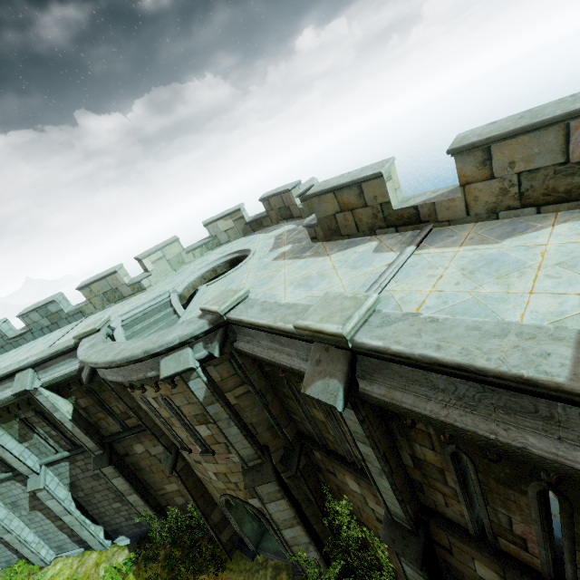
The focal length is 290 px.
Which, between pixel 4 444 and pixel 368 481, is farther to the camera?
pixel 4 444

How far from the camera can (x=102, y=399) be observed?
11703 millimetres

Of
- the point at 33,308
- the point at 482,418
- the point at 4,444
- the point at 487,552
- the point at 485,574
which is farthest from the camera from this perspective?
the point at 33,308

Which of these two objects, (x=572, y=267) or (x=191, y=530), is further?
(x=191, y=530)

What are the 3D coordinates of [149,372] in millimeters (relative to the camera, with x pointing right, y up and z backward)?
(-3517, -2070, -7238)

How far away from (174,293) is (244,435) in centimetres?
602

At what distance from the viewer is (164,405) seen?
27.0 feet

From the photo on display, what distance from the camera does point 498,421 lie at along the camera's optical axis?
3.01 metres

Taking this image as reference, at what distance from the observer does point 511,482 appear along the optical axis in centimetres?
370

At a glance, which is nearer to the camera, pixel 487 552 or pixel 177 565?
pixel 487 552

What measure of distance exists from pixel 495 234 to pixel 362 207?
9.63ft

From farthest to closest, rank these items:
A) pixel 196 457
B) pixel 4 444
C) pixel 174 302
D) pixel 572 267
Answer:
pixel 4 444, pixel 174 302, pixel 196 457, pixel 572 267

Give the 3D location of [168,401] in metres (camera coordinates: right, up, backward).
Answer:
(-3.46, -3.16, -8.24)

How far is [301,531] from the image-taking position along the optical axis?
9.03m

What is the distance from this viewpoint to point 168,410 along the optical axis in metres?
8.31

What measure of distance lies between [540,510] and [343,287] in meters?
3.99

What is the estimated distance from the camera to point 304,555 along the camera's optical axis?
30.4 ft

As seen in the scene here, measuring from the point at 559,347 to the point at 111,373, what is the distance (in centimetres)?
912

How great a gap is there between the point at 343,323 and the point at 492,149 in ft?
12.9

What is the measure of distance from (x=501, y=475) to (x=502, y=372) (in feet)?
7.27

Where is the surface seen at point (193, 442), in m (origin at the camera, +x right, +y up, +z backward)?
(-2.99, -4.73, -8.99)

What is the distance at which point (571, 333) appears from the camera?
102 inches

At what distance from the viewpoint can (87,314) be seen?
555 inches
